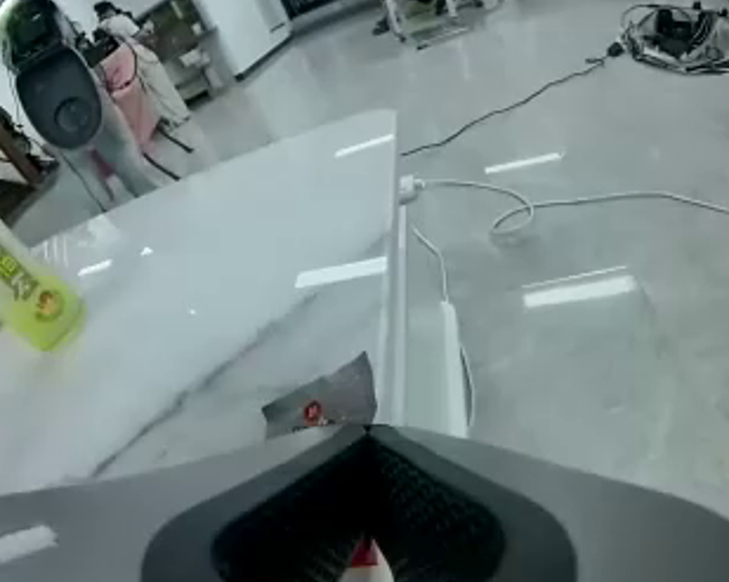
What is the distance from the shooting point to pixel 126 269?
311 mm

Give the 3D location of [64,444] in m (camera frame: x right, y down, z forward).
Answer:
(-0.197, 0.107, 0.191)

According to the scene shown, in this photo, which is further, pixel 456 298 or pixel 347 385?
pixel 456 298

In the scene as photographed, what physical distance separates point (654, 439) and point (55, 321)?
0.706 m

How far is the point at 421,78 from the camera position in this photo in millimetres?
1581

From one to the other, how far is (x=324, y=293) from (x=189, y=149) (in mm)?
2550

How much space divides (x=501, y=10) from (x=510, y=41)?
3.169 feet

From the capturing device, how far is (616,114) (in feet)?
2.868

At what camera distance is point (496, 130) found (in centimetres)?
103.1

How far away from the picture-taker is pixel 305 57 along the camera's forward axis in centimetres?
311.6

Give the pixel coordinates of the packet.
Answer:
(324, 399)

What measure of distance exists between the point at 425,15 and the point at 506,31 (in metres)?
1.395

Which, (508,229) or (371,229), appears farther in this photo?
(508,229)

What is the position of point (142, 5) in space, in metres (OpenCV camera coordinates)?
(-2.583, -3.182, 2.938)

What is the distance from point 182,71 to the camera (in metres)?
3.316

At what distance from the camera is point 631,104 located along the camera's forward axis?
0.878m

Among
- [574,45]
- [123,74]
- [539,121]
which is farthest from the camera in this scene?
[123,74]

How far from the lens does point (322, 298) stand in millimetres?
190
